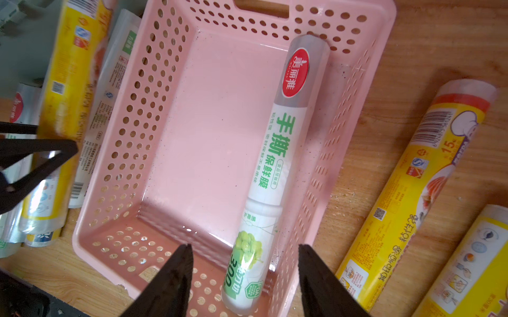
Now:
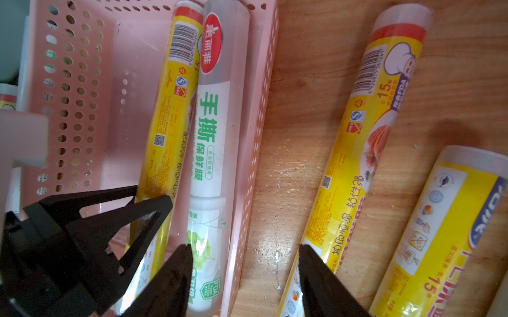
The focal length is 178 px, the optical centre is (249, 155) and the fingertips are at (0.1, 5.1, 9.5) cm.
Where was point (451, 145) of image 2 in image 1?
[496, 205]
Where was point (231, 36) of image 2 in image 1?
[315, 70]
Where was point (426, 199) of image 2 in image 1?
[468, 247]
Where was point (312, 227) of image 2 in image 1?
[360, 251]
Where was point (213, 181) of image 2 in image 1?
[276, 191]
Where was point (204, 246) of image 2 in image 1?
[257, 249]
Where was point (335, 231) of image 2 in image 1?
[384, 260]
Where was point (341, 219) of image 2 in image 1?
[391, 249]
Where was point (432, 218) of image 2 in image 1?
[474, 265]
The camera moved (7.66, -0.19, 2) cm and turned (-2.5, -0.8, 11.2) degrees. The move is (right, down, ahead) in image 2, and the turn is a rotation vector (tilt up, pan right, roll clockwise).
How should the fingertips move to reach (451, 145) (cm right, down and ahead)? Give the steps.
Match in image 1: (496, 205)
Lens distortion: small
Without the rotation = (496, 205) rotated by (2.5, 0.8, -11.2) degrees = (506, 148)
Parallax in x = 506 − 451 = 55 px
Pixels from centre = 506 − 249 = 257 px
Depth = (focal length × move right − pixels from centre × move ahead) / parallax = (178 × 7.66 − 257 × 2) / 55 = (1363.48 − 514) / 55 = 849.48 / 55 = 15.4 cm
Right of the camera = (x − centre x) × depth / focal length = (451 − 249) × 15.4 / 178 = 17.5 cm
Down from the camera = (y − centre y) × depth / focal length = (145 − 155) × 15.4 / 178 = -0.9 cm
From the fingertips = (right, down, depth) − fingertips = (17.5, -0.9, 15.4) − (0.1, 5.1, 9.5) = (17.4, -6.0, 5.9) cm
Between the fingers? no
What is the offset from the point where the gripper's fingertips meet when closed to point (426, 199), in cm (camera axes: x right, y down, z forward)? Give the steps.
Match in image 1: (468, 247)
Lens distortion: small
Without the rotation = (468, 247) rotated by (2.5, 0.8, -11.2) degrees = (484, 195)
Parallax in x = 484 − 426 = 58 px
Pixels from centre = 484 − 249 = 235 px
Depth = (focal length × move right − pixels from centre × move ahead) / parallax = (178 × 7.66 − 235 × 2) / 58 = (1363.48 − 470) / 58 = 893.48 / 58 = 15.4 cm
Right of the camera ≈ 15.4 cm
Down from the camera ≈ 3.5 cm
From the fingertips = (right, down, depth) − fingertips = (15.4, 3.5, 15.4) − (0.1, 5.1, 9.5) = (15.3, -1.6, 5.9) cm
Between the fingers? no
